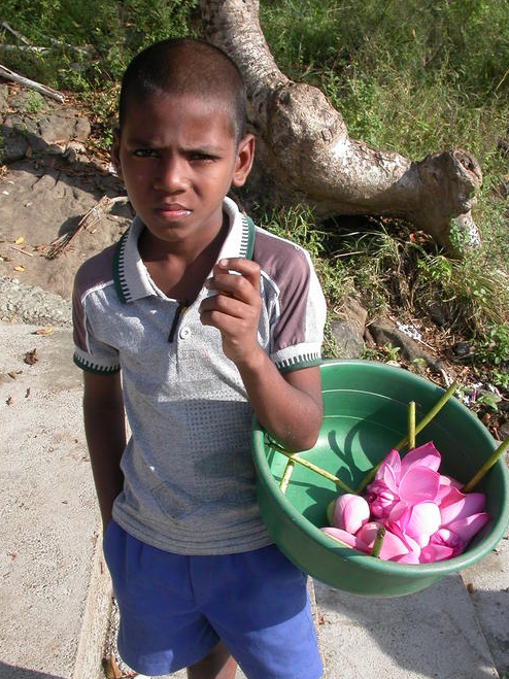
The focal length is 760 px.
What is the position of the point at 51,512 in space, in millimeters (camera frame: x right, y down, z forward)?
(-631, 537, 2372)

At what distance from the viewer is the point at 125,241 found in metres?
1.42

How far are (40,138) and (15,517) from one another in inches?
125

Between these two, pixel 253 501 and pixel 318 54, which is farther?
pixel 318 54

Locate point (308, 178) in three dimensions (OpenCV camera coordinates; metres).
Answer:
(0.30, -0.88, 4.16)

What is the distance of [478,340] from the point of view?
13.7ft

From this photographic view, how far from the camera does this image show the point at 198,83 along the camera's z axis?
127cm

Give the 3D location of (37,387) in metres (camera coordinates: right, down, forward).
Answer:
(-0.84, 0.19, 2.96)

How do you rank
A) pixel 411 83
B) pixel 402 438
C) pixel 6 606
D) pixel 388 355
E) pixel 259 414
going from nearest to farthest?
pixel 259 414
pixel 402 438
pixel 6 606
pixel 388 355
pixel 411 83

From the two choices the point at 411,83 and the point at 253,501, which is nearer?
the point at 253,501

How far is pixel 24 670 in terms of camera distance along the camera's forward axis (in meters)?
1.89

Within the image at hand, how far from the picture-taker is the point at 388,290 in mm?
4363

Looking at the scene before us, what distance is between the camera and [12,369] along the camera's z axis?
3062 mm

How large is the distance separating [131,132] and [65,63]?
4.62 m

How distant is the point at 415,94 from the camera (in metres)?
5.32

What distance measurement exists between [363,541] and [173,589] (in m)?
0.41

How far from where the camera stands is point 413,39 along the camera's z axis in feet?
19.2

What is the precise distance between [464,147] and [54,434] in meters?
3.55

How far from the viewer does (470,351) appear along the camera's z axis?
4.13 meters

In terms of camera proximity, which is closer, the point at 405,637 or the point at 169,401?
the point at 169,401

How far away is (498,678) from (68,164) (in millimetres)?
3757

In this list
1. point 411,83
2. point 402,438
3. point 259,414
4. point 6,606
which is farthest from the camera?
point 411,83

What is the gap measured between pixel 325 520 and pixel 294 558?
0.52ft
